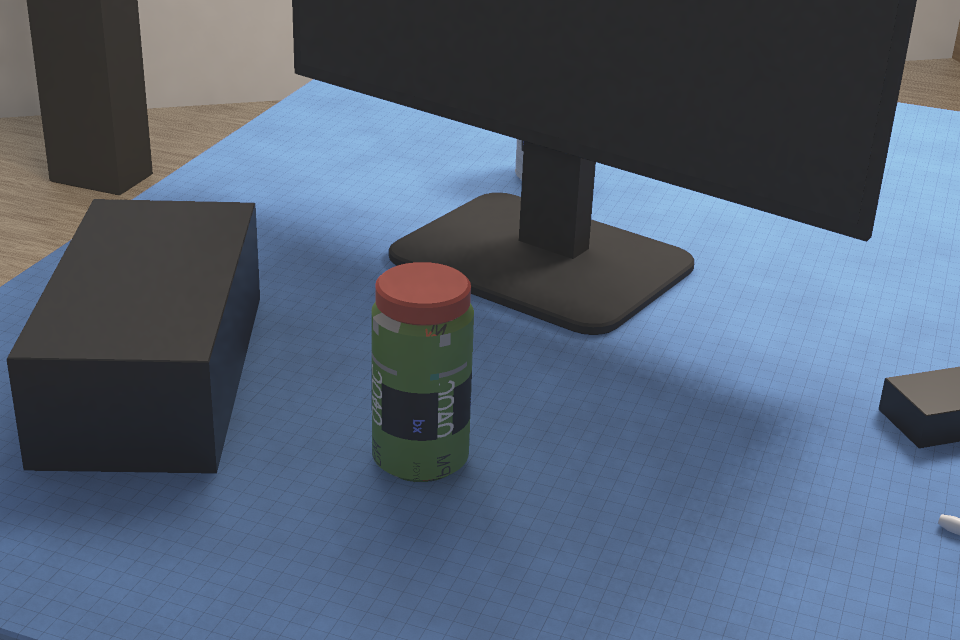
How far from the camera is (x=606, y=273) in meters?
1.12

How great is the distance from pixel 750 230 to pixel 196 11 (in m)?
2.46

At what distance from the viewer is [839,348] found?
1050 millimetres

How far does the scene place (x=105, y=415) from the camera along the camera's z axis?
857 millimetres

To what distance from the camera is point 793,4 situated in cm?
93.6

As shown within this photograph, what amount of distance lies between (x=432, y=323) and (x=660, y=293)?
0.34 meters

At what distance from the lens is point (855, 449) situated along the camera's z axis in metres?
0.93

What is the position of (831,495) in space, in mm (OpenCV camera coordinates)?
(226, 113, 883)

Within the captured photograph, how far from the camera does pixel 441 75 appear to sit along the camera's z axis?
1141mm

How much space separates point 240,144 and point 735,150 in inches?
22.04

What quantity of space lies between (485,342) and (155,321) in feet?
0.87

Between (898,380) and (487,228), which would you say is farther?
(487,228)

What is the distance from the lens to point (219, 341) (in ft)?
2.89

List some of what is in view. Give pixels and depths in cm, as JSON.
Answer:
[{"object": "box", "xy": [139, 339], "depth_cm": 86.0}]

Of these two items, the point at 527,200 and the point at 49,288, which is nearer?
the point at 49,288

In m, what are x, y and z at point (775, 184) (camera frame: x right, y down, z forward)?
(0.214, -0.098, 0.996)

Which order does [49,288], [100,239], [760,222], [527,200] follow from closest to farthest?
[49,288]
[100,239]
[527,200]
[760,222]

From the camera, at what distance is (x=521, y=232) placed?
3.830ft
